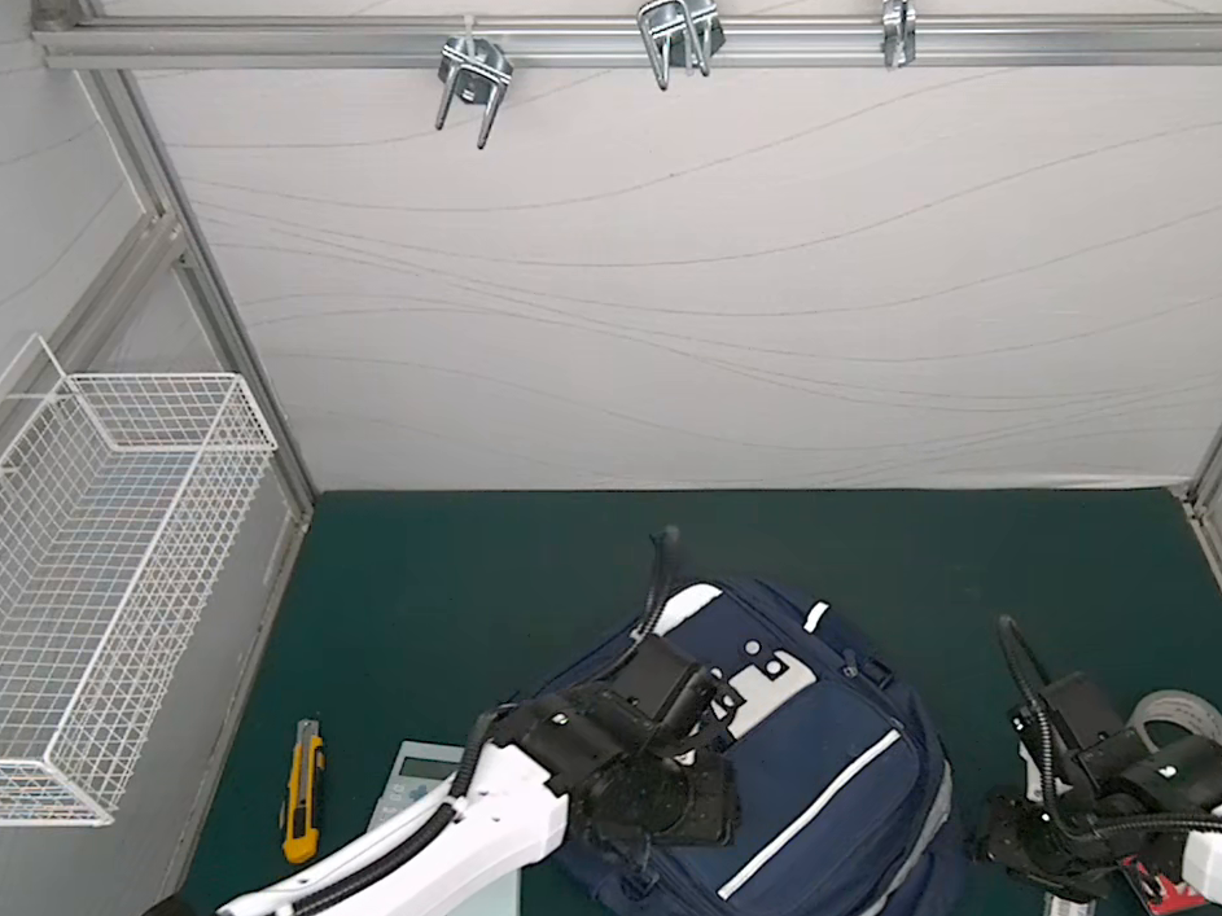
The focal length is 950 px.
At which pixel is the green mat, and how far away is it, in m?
(359, 568), 1.202 m
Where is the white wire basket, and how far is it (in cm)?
(104, 512), 78.0 cm
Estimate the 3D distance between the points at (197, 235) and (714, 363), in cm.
55.9
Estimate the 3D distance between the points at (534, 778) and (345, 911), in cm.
12.5
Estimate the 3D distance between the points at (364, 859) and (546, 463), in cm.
82.9
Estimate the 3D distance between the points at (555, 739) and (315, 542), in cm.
76.8
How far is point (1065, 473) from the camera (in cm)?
126.5
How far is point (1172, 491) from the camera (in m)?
1.272
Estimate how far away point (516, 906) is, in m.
0.880
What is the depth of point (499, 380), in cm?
111.9
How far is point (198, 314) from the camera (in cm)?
102.1
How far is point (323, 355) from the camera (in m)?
1.102
